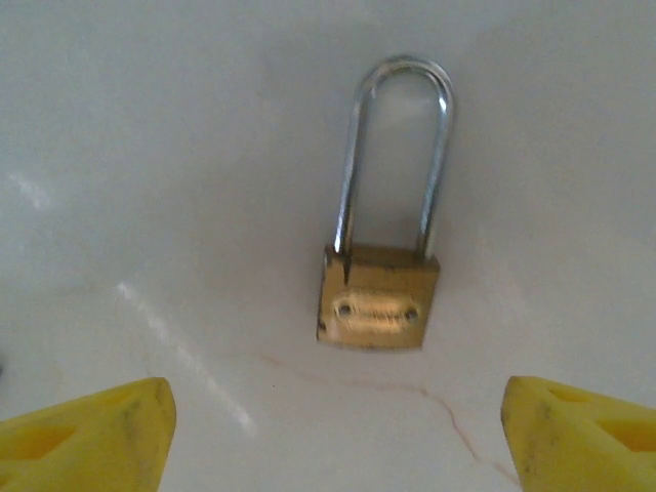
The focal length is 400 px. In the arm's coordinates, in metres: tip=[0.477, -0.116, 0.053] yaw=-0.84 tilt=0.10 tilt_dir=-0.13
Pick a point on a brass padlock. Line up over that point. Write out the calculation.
Brass padlock: at (376, 287)
Going straight down, the gripper lands at: (329, 348)
Offset right in the picture ≈ 0.012 m
Offset up in the picture ≈ 0.019 m
Picture right, in the arm's axes = (cos(yaw), sin(yaw)) = (cos(-0.84), sin(-0.84)) = (0.667, -0.745)
Picture up, in the arm's axes = (-sin(yaw), cos(yaw)) = (0.745, 0.667)
Move = offset right × picture right + offset up × picture up = 0.012 × (0.667, -0.745) + 0.019 × (0.745, 0.667) = (0.022, 0.004) m
Goal = tip + move = (0.477, -0.116) + (0.022, 0.004) = (0.499, -0.112) m
Length of the move = √(0.022² + 0.004²) = 0.022 m
Already lined up (within 0.02 m)? 0.022 ≥ 0.02, so no
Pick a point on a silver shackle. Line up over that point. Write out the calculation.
Silver shackle: at (402, 64)
Going straight down, the gripper lands at: (329, 348)
Offset right in the picture ≈ 0.018 m
Offset up in the picture ≈ 0.071 m
Picture right, in the arm's axes = (cos(yaw), sin(yaw)) = (cos(-0.84), sin(-0.84)) = (0.667, -0.745)
Picture up, in the arm's axes = (-sin(yaw), cos(yaw)) = (0.745, 0.667)
Move = offset right × picture right + offset up × picture up = 0.018 × (0.667, -0.745) + 0.071 × (0.745, 0.667) = (0.065, 0.034) m
Goal = tip + move = (0.477, -0.116) + (0.065, 0.034) = (0.542, -0.082) m
Length of the move = √(0.065² + 0.034²) = 0.073 m
Already lined up (within 0.02 m)? 0.073 ≥ 0.02, so no
